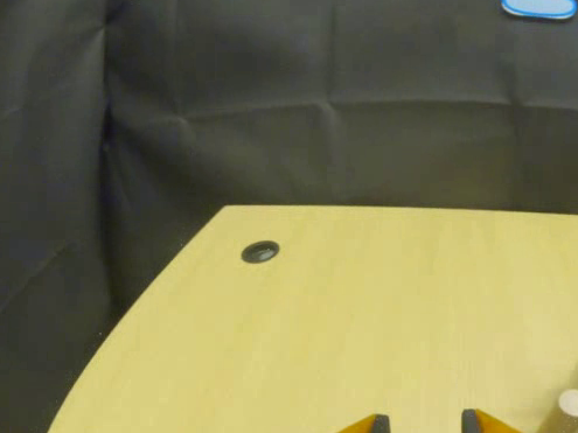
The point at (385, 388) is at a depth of 27.6 cm.
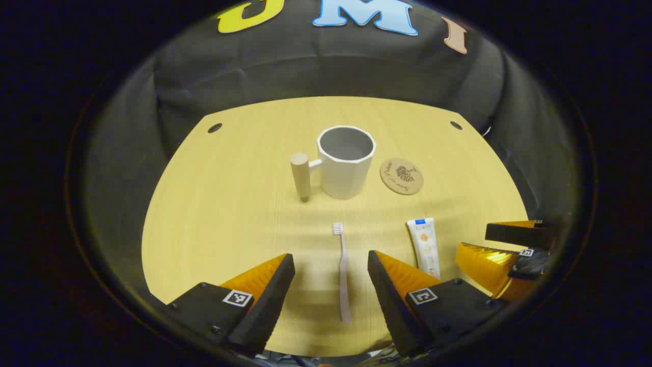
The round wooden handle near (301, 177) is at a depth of 21.4 cm.
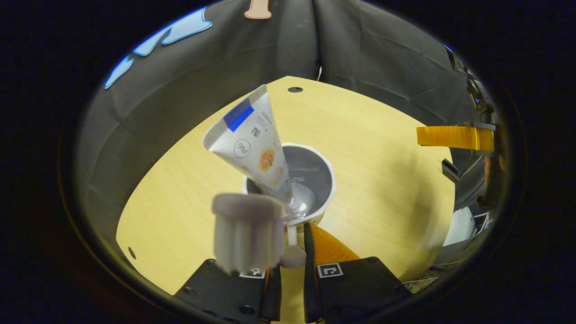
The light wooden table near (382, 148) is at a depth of 30.2 cm.
